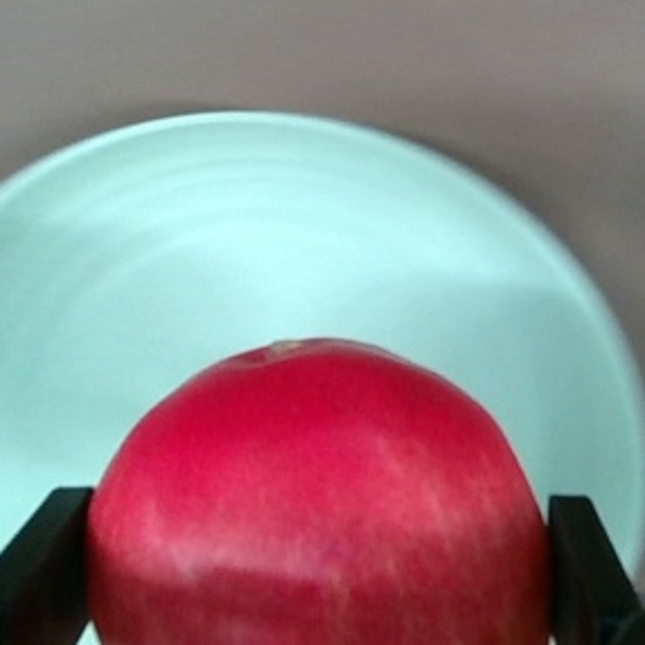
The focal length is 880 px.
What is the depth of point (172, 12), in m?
0.247
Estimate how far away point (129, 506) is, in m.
0.133
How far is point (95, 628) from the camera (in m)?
0.138
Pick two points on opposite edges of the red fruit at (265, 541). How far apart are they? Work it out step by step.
True span ≈ 7.2 cm
Endpoints: (89, 541), (546, 541)
Apparent span = 546 - 89 = 457 px
